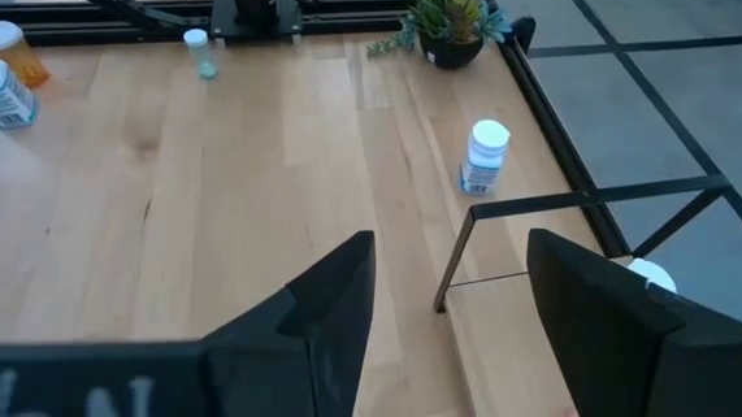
**Question:** How far does the arm still need to advance before the fingertips are even with the thin black metal post at pixel (x=708, y=195) (millimetres)?
**Answer:** 203 millimeters

**Question:** The thin black metal post at pixel (x=708, y=195) is to the right of the end effector, true? (yes/no)
**Answer:** yes

